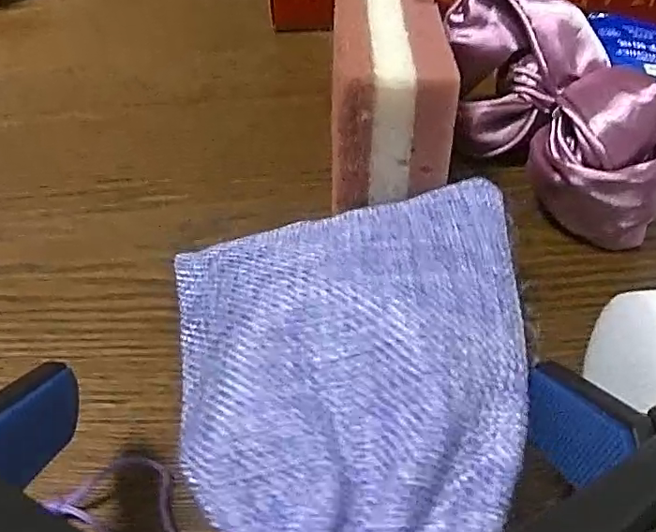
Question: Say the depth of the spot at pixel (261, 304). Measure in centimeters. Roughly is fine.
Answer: 14

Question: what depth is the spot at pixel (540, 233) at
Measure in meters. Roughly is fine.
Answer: 0.24

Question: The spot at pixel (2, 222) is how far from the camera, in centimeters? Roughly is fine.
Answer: 24

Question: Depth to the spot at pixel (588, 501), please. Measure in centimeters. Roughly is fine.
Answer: 8

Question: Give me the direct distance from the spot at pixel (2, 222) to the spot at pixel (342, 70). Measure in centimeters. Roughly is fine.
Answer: 14

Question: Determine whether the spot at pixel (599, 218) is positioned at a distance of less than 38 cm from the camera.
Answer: Yes

